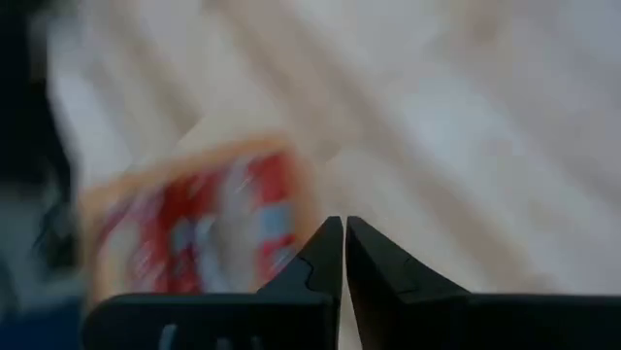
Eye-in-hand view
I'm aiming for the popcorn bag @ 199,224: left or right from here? Left!
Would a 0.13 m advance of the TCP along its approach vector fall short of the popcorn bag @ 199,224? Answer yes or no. yes
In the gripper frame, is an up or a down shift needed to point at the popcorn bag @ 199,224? Down
